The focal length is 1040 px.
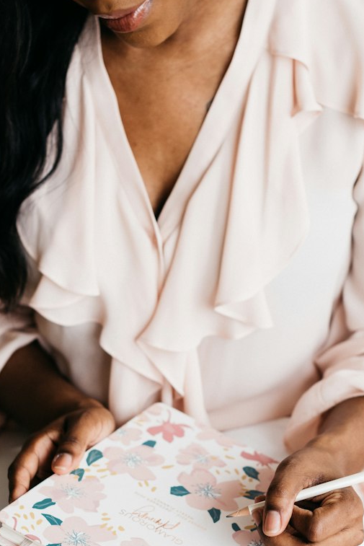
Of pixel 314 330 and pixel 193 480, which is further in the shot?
pixel 314 330

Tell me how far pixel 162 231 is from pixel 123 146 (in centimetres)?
11

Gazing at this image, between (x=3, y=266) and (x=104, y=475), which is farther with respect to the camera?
(x=3, y=266)

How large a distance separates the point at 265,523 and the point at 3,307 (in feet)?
1.81

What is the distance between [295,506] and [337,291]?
0.39 m

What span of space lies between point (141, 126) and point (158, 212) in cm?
10

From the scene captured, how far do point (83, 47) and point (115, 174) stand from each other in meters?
0.16

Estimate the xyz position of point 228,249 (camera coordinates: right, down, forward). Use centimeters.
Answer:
(5, -3, 119)

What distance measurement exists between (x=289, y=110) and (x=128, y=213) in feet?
0.72

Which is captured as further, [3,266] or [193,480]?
[3,266]

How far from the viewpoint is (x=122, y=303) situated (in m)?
1.25

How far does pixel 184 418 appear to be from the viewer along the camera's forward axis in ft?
3.82

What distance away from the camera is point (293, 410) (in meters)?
1.31

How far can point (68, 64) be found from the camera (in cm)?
127

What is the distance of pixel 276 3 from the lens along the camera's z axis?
1220mm

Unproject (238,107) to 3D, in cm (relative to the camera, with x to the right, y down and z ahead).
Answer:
(6, -19, 120)

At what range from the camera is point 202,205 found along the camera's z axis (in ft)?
3.94

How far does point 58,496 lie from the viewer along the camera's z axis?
3.38ft

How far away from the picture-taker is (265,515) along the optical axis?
0.94 m

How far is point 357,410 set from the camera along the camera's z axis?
115 cm

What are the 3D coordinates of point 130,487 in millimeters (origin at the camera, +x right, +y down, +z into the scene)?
(-52, 218, 1045)
